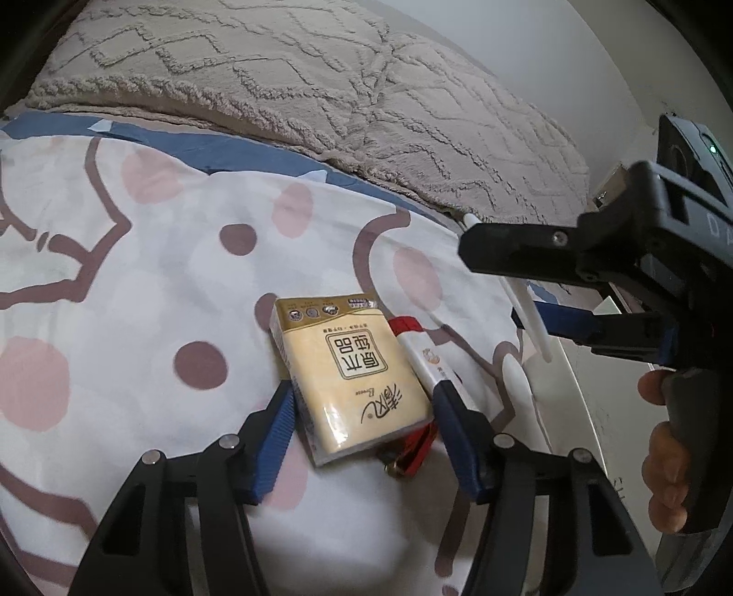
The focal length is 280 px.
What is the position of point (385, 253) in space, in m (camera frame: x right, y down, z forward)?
(0.016, -0.043, 0.195)

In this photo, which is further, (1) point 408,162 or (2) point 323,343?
(1) point 408,162

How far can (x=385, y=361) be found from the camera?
124 mm

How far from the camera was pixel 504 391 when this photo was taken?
194 mm

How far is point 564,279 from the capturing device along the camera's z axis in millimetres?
71

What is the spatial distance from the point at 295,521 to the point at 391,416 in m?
0.059

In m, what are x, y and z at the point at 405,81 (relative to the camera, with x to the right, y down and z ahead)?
(0.075, -0.421, 0.376)

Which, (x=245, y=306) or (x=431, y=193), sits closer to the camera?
(x=245, y=306)

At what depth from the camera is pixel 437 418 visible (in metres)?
0.107

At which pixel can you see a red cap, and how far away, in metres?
[405,325], 0.173 metres

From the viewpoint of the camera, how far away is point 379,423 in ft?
0.349

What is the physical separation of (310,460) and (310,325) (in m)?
0.058

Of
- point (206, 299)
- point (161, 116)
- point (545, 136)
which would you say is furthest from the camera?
point (545, 136)

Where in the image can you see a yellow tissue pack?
[353,371]

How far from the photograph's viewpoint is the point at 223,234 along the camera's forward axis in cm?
15.0

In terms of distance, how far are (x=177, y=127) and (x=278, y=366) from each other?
0.358m

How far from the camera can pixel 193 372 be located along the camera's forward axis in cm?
10.1

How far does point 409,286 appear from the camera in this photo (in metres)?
0.196

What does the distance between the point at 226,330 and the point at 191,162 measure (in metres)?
0.158
